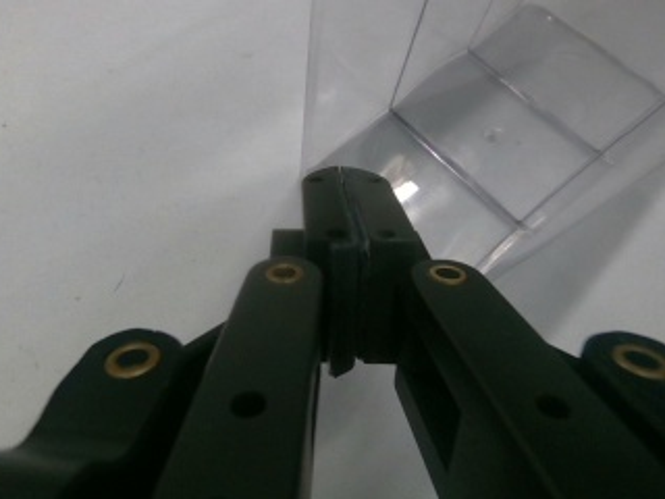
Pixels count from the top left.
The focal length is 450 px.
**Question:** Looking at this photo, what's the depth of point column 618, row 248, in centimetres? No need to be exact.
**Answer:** 14 cm

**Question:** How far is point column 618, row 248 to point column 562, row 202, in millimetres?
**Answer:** 20 mm

